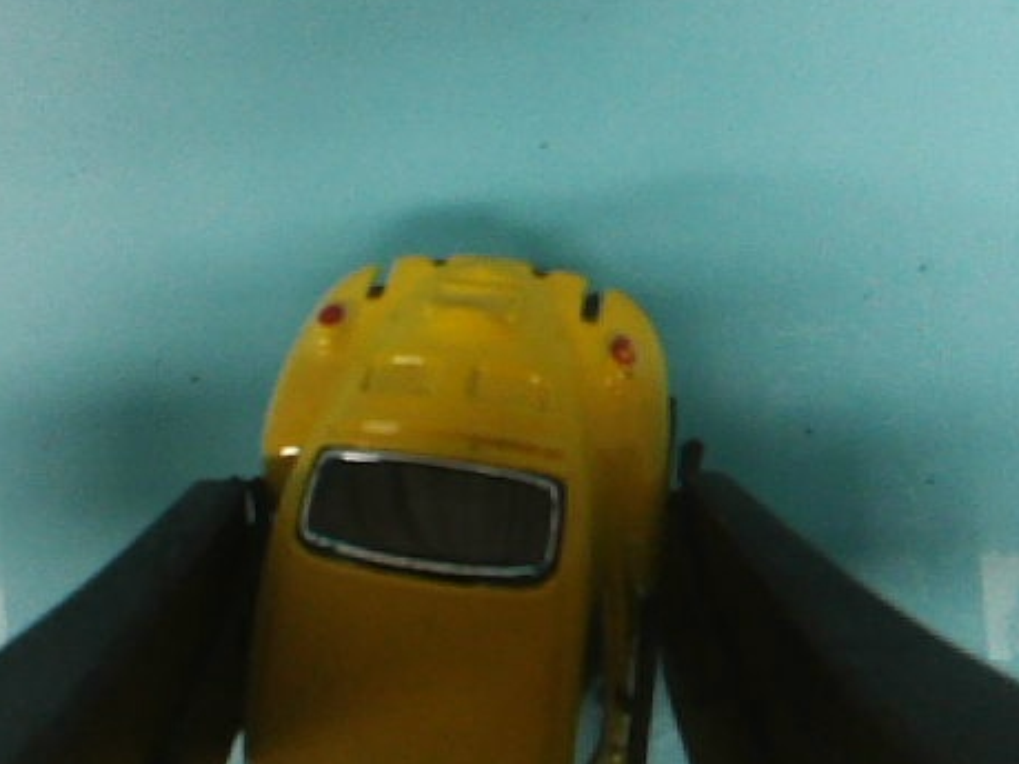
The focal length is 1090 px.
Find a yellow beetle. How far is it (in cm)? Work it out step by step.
Position in the image: (467, 438)
Edges: (267, 559), (650, 585)
Apparent span = √((650 - 267)² + (585 - 559)²) = 384 px
Real span ≈ 4.1 cm
Depth = focal length · real span / apparent span = 1090 · 4.1 / 384 = 11.6 cm
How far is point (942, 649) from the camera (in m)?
0.080
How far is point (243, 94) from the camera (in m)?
0.167
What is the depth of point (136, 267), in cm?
16.7
